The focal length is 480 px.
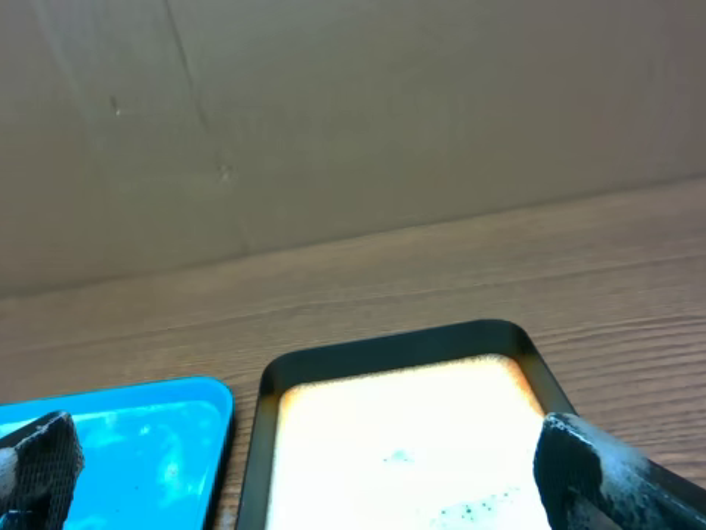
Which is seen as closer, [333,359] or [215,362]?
[333,359]

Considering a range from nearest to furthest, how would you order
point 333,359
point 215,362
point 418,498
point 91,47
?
point 418,498 < point 333,359 < point 215,362 < point 91,47

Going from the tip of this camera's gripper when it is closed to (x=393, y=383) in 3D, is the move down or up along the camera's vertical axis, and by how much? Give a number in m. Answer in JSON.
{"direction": "down", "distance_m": 0.053}

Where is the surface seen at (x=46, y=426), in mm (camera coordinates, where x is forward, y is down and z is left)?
(81, 29, 56)

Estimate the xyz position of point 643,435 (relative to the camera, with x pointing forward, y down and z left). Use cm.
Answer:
(30.0, 10.1, -17.1)

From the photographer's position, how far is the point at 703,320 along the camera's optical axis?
0.38 meters

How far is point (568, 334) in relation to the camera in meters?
0.39

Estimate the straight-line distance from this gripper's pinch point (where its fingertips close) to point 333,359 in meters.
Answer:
0.27

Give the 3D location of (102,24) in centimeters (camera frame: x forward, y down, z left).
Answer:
(50.8, -27.2, 28.3)

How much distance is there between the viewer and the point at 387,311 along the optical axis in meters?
0.47

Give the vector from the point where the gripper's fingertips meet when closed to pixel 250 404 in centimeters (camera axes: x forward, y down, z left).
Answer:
(28.7, 7.8, 7.3)

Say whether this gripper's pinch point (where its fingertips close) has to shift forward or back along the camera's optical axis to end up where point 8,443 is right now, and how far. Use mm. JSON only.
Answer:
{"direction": "back", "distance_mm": 22}

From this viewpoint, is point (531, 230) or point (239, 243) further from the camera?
point (239, 243)

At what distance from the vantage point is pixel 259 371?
1.370 ft

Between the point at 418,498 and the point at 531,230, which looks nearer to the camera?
the point at 418,498

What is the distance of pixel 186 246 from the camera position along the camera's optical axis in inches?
25.47

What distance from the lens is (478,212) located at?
63.0 centimetres

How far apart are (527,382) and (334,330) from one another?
181 mm

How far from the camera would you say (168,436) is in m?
0.36

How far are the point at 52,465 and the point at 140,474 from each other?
28.9cm

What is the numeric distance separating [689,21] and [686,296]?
1.027 ft

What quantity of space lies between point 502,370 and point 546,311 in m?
0.10

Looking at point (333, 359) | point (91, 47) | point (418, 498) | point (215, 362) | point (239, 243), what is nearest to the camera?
point (418, 498)

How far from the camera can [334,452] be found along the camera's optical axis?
30.9 centimetres

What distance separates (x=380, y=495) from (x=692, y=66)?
56.4 centimetres

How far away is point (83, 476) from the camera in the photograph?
335 millimetres

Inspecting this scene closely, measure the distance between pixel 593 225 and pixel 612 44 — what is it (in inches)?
7.68
